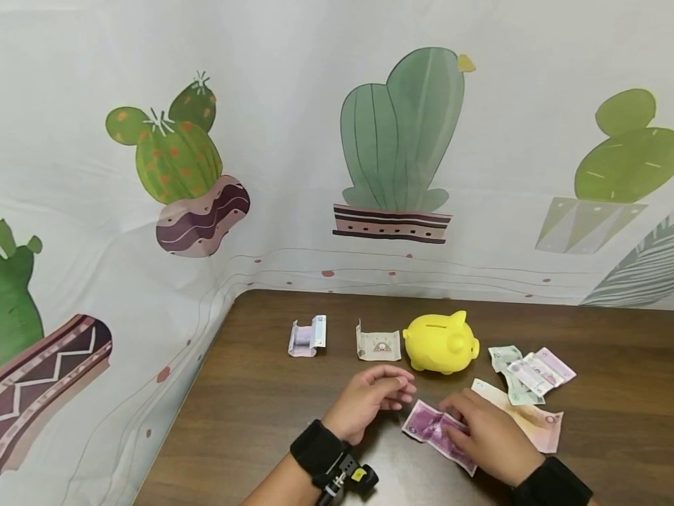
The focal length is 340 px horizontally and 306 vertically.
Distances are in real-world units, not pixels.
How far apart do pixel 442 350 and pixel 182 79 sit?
52.1 centimetres

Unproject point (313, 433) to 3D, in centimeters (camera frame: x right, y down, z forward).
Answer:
(-2.7, 23.9, 40.1)

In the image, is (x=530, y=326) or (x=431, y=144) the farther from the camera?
(x=530, y=326)

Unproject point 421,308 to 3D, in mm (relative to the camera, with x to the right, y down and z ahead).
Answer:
(176, 128, 693)

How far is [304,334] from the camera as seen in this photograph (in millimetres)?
647

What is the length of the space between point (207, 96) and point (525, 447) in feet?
1.958

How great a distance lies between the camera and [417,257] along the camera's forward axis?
1.990 ft

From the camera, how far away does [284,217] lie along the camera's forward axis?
1.890 ft

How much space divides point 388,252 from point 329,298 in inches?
7.91

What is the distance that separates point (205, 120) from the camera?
1.408ft

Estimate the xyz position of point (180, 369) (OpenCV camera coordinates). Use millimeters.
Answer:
(-252, 209, 554)

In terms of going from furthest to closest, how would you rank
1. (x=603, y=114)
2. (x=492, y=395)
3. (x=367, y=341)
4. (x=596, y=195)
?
(x=367, y=341) > (x=492, y=395) > (x=596, y=195) > (x=603, y=114)

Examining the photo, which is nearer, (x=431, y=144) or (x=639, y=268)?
(x=431, y=144)

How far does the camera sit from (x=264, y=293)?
74.9 cm

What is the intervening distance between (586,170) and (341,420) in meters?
0.478

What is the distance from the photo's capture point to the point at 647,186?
1.417 feet

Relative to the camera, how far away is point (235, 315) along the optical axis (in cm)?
70.8

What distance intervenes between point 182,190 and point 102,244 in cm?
11.8

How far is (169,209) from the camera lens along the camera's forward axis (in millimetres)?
469

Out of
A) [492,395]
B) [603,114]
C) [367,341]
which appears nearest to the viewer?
[603,114]

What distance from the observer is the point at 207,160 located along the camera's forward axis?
0.462m

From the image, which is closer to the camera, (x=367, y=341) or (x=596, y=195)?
(x=596, y=195)

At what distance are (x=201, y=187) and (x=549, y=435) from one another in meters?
0.626
